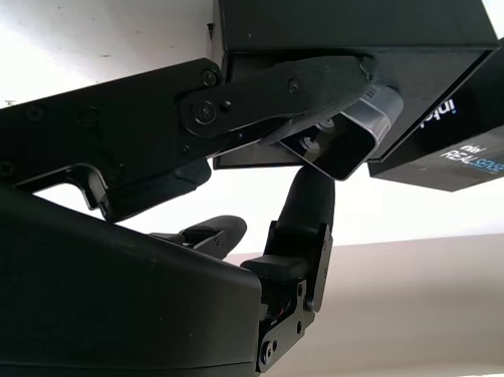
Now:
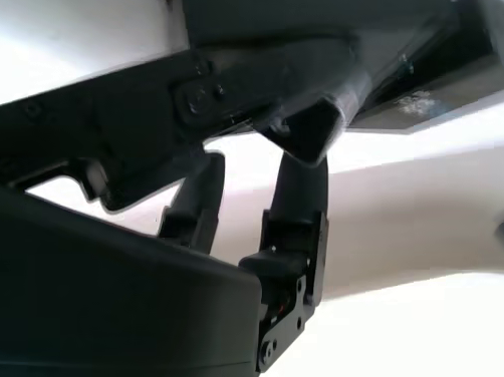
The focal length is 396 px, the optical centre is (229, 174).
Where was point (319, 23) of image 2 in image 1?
[356, 38]
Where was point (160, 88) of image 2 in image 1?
moved
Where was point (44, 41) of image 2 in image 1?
[98, 55]
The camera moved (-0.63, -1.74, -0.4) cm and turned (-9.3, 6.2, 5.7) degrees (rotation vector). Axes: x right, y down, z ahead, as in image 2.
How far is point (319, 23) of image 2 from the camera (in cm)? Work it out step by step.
In image 1: (356, 38)
Lens distortion: small
Without the rotation = (356, 38) rotated by (9.3, -6.2, -5.7) degrees = (300, -44)
Disparity in y = -44 - 23 = -67 px
Pixels from centre = -44 - 174 = -218 px
Depth = (focal length * move down - pixels from centre * move ahead) / disparity = (396 * (-1.74) - (-218) * (-0.4)) / (-67) = (-689.04 - 87.2) / (-67) = -776.24 / (-67) = 11.6 cm
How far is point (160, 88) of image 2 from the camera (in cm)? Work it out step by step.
In image 1: it moved, so can't triangulate
Depth ≈ 8.5 cm
